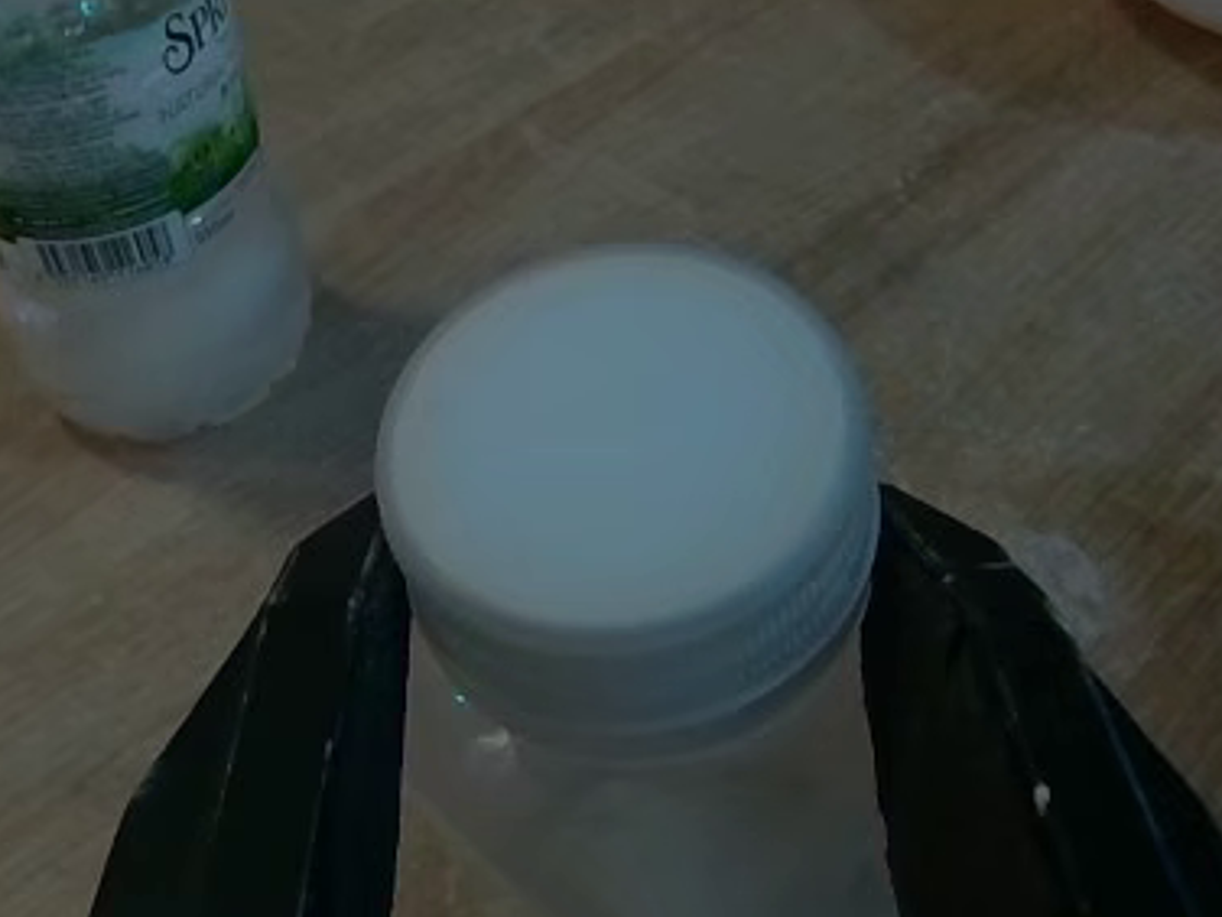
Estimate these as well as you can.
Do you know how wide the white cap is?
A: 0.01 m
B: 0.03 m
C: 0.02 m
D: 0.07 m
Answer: B: 0.03 m
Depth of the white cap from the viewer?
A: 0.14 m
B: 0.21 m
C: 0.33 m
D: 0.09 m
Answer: D: 0.09 m
